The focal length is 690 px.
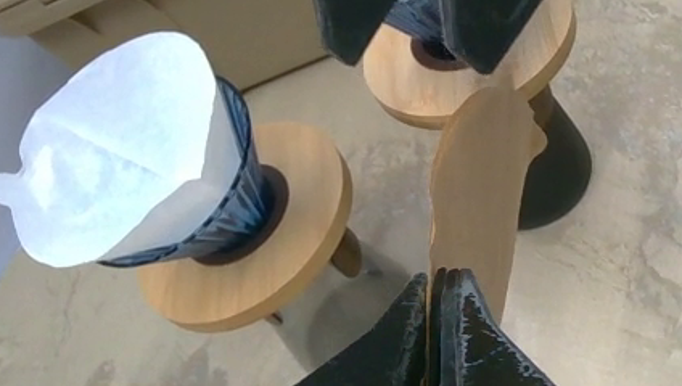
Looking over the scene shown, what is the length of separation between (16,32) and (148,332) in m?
0.255

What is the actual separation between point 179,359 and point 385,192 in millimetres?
189

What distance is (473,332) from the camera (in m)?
0.104

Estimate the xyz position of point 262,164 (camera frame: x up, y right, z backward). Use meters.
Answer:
(0.015, -0.039, -0.383)

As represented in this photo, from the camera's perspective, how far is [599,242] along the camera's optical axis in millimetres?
417

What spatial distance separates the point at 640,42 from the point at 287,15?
0.971 feet

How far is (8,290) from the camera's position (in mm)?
675

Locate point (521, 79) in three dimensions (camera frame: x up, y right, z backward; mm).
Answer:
(56, 89, -329)

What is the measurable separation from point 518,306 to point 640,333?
7.7 cm

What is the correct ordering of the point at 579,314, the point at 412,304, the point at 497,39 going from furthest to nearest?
1. the point at 579,314
2. the point at 497,39
3. the point at 412,304

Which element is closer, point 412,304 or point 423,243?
point 412,304

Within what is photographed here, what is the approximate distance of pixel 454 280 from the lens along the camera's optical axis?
0.433ft

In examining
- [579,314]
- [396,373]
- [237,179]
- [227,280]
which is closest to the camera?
[396,373]

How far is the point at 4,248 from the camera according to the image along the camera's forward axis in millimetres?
718

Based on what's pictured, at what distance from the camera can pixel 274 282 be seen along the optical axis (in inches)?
13.18

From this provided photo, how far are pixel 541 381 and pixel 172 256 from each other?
9.48 inches

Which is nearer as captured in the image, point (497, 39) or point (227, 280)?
point (497, 39)

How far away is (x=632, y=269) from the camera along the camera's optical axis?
395 mm

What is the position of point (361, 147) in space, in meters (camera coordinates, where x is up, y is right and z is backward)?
(0.037, 0.018, -0.571)

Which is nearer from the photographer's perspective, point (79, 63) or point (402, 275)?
point (402, 275)

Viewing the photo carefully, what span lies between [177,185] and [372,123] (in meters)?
0.322

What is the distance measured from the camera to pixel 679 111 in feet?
1.446

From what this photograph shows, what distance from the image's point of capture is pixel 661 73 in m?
0.467
